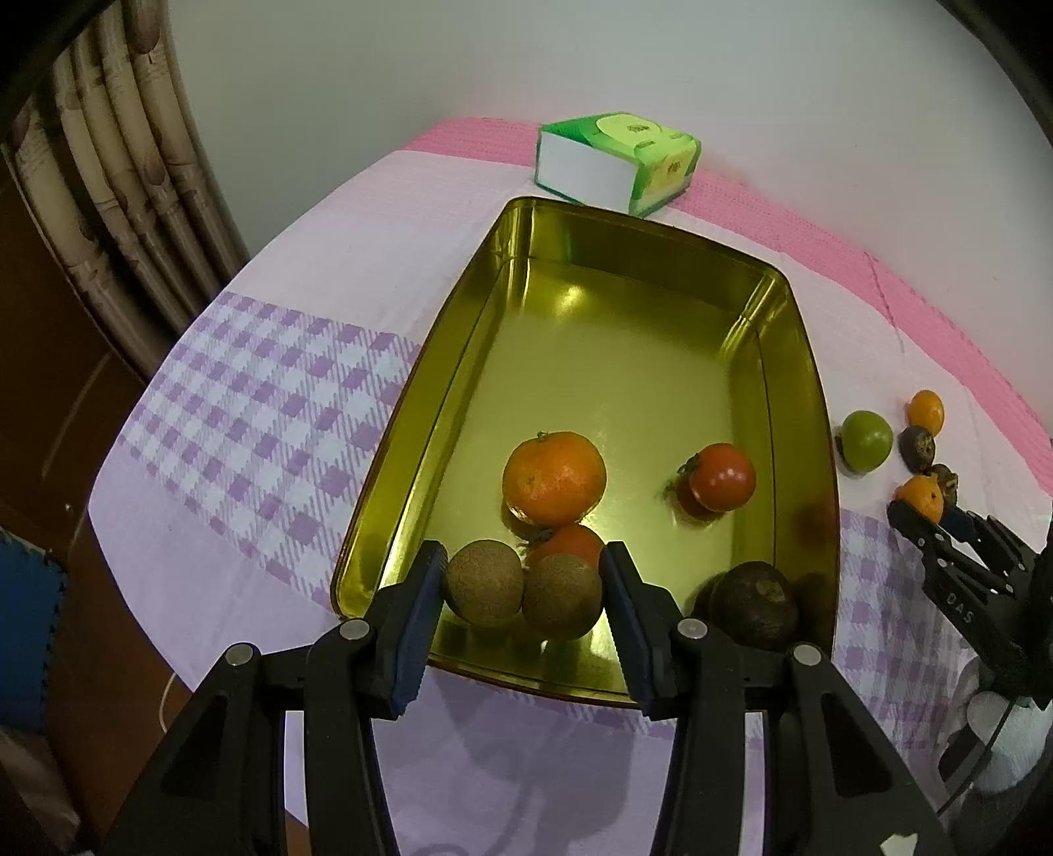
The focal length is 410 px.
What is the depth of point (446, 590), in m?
0.107
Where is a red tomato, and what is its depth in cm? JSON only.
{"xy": [722, 477], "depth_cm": 15.9}
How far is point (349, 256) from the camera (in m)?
0.249
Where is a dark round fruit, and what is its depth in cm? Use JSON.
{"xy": [751, 602], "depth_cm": 13.3}
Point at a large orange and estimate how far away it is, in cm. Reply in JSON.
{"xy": [553, 479], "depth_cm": 14.4}
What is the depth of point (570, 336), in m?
0.219
